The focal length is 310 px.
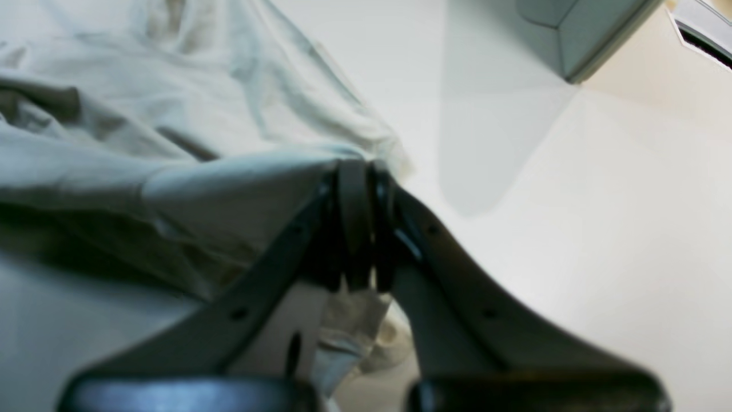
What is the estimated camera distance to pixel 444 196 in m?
0.297

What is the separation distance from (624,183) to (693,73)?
0.974 feet

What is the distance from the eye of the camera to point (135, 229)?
0.205 m

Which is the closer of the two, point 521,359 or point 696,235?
point 521,359

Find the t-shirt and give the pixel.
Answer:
(171, 114)

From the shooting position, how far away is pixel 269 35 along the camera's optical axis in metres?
0.308

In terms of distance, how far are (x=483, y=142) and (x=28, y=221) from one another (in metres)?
0.380

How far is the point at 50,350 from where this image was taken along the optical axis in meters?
0.185

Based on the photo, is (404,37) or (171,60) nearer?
(171,60)

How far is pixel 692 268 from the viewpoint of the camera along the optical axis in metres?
0.313

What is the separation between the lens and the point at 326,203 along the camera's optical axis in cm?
9.7

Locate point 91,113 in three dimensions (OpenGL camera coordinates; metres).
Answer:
(-0.213, 0.072, -0.240)

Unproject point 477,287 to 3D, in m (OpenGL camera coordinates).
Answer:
(0.023, -0.017, -0.065)

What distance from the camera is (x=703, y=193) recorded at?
360 mm

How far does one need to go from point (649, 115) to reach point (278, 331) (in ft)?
1.740

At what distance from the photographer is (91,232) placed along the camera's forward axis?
0.208 m

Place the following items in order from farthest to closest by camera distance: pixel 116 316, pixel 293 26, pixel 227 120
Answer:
pixel 293 26 → pixel 227 120 → pixel 116 316

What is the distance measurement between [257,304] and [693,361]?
39.3 centimetres
